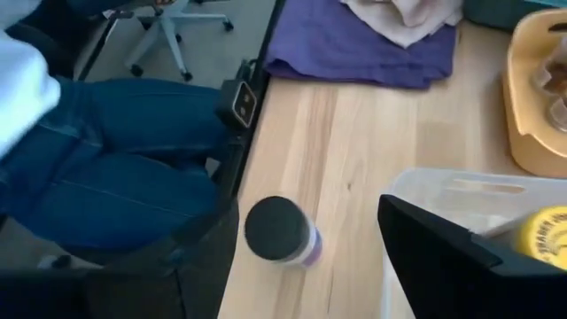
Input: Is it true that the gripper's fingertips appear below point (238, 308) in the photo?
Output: no
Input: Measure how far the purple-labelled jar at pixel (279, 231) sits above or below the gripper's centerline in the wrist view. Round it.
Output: down by 0.06 meters
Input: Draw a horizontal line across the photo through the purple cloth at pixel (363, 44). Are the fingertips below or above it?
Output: below
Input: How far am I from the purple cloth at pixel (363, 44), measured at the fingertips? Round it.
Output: 0.32 meters
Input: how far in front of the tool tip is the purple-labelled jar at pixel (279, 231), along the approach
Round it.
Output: 0.07 meters
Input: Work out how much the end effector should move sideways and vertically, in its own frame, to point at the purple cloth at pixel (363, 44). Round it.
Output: right by 0.09 meters, up by 0.07 meters
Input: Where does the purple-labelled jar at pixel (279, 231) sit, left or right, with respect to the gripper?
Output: left
